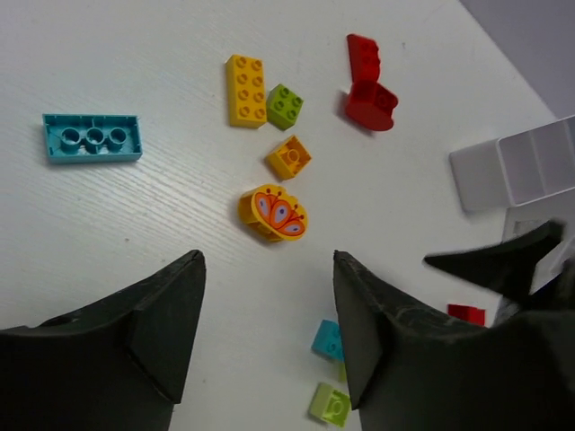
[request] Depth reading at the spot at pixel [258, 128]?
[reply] 35.7 centimeters
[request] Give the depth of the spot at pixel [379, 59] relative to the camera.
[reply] 42.9 centimeters
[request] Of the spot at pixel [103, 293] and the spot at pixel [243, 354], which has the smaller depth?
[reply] The spot at pixel [103, 293]
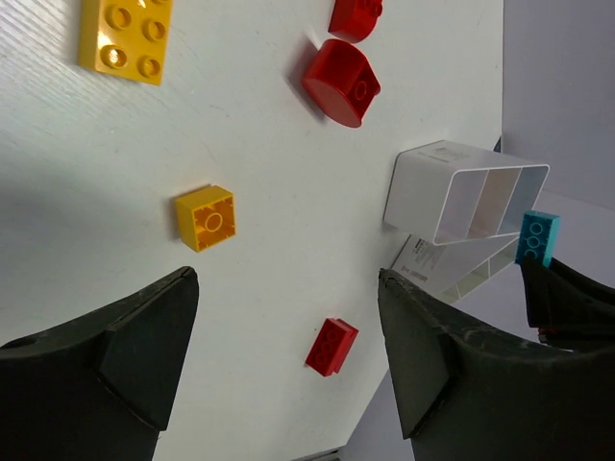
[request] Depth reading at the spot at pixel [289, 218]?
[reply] 33.5 centimeters
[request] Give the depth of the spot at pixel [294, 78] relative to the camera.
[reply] 27.3 centimeters
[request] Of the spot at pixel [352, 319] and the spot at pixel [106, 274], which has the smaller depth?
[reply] The spot at pixel [106, 274]
